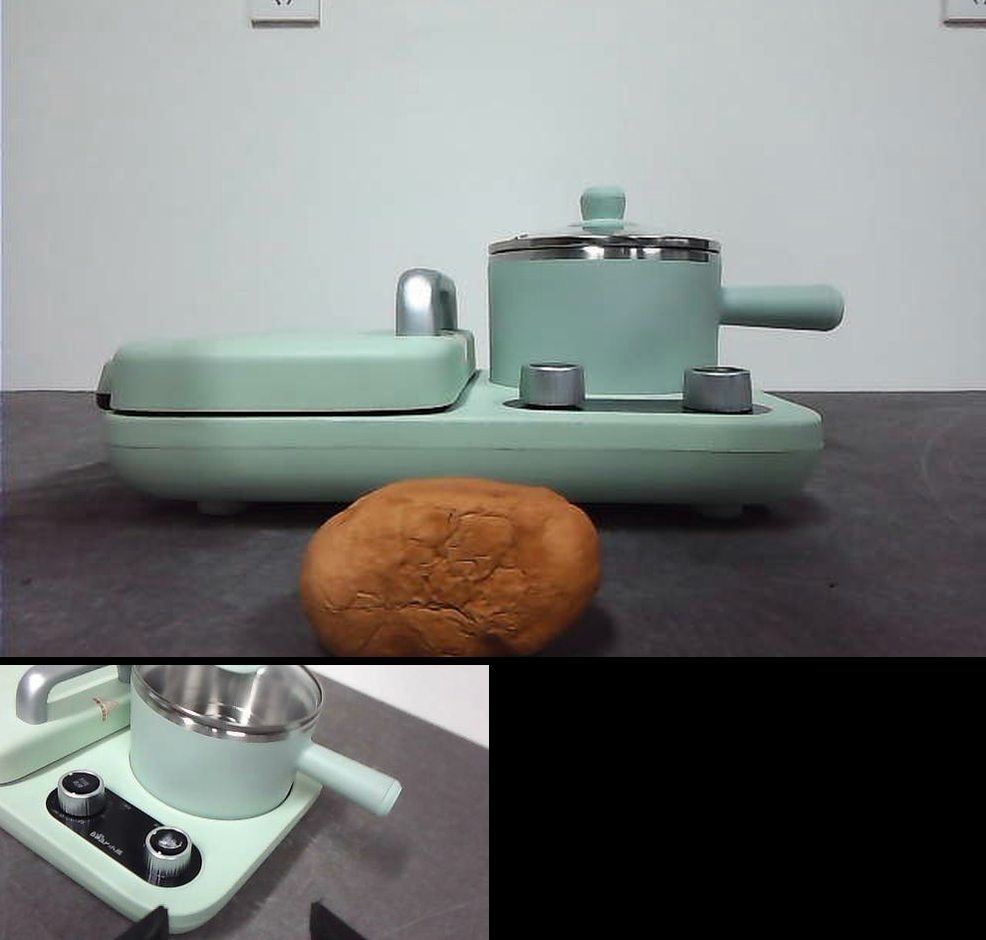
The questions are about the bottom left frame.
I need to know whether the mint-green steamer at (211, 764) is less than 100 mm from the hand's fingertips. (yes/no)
no
